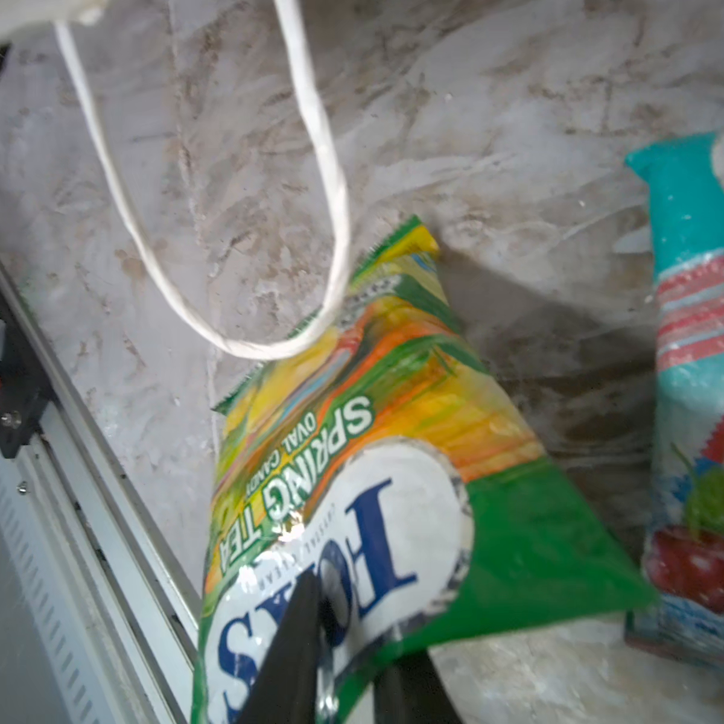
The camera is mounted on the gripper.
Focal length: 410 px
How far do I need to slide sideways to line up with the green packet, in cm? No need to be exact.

right: 2 cm

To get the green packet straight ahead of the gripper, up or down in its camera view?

up

